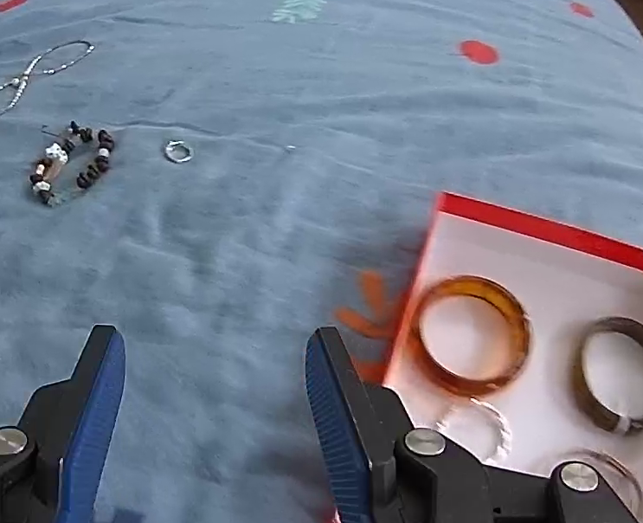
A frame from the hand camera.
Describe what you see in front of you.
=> Several pieces of jewelry, including a beaded bracelet and a small silvery ring, are lying on a blue cloth with printed designs. To the right is an open white box with a red edge, holding an amber-brown bangle and other round bands. The two jaws of my gripper, with blue inner pads, show at the bottom.
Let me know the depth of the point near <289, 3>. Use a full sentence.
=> Looking through the camera, the point near <289, 3> is about 536 millimeters away.
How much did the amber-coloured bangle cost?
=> I can't tell its price.
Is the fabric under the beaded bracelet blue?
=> Yes, the fabric beneath it is blue.
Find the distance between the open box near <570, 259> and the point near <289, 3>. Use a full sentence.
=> Measured point to point, the open box near <570, 259> and the point near <289, 3> are 403 millimeters apart.
